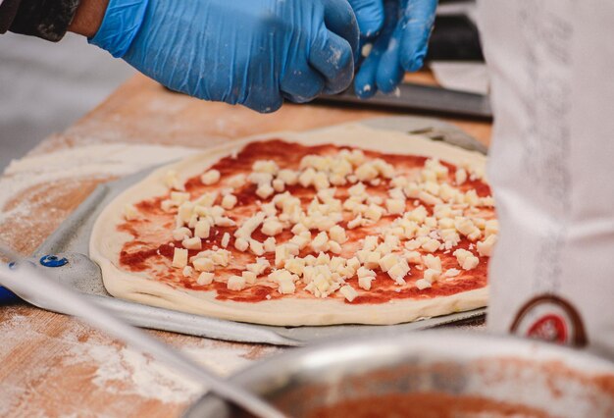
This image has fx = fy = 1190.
How long is the pizza base on peel at pixel (299, 291), measured along its longest visible side? Tell me briefly. -> In real life, the pizza base on peel at pixel (299, 291) is about 11.9 in long.
What would a ruler say the raw pizza dough is, lengthwise? Tell me briefly. -> At its longest, the raw pizza dough measures roughly 11.0 in.
